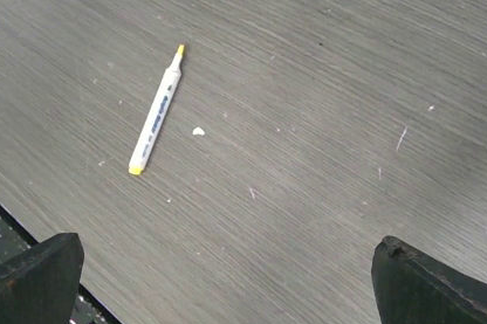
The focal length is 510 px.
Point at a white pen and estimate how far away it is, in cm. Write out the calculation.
Location: (171, 77)
Opposite edges: (133, 173), (183, 47)
Span in the image = √((183 - 133)² + (173 - 47)²) = 136 px
Real span ≈ 11.1 cm
Distance from the camera = focal length · real span / span in the image = 510 · 11.1 / 136 = 41.6 cm
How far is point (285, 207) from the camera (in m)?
0.365
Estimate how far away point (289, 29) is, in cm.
35.0
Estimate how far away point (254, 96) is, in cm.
36.8
